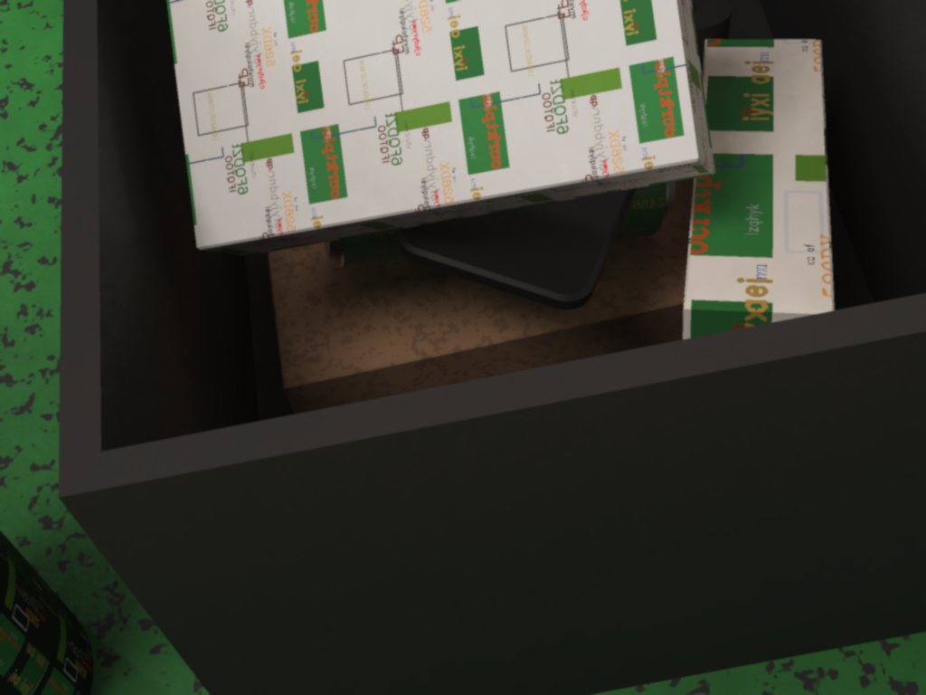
The box @ (x=760, y=190) has a depth from the camera of 50.5 cm.
Comparing the point at (x=461, y=492) and the point at (x=917, y=542), the more distant object is the point at (x=917, y=542).
Between the point at (x=366, y=392) and the point at (x=231, y=244), the one lying at greater depth is the point at (x=366, y=392).
